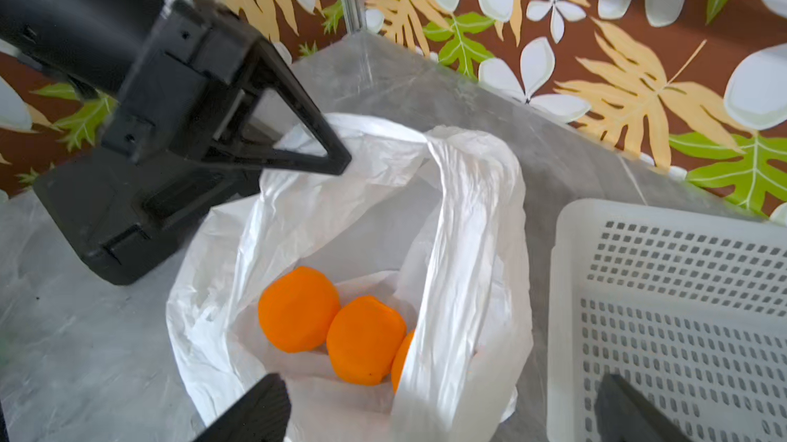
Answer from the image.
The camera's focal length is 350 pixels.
Tell me the along-axis distance from the gripper's tips to the bag near (455, 210). Use a full sentence. Projected onto the approach axis, the distance from the fingertips to the bag near (455, 210) comes to 9.0 centimeters.
Tell me whether the white basket near (775, 332) sits left of the fingers. No.
What is the current distance between the fingertips and the orange near (298, 303)? Use a full sentence. Distance from the claw tips to the orange near (298, 303) is estimated at 28.7 centimeters.
I need to point straight at the bag near (455, 210). How much left/right, how much up/down? Use a full sentence. For a straight-on approach to the bag near (455, 210), shift the end effector 0.6 centimeters to the right and 0.3 centimeters up.
Could you estimate how far the white basket near (775, 332) is from the camera? Use a full sentence. In this image, the depth of the white basket near (775, 332) is roughly 36.1 centimeters.
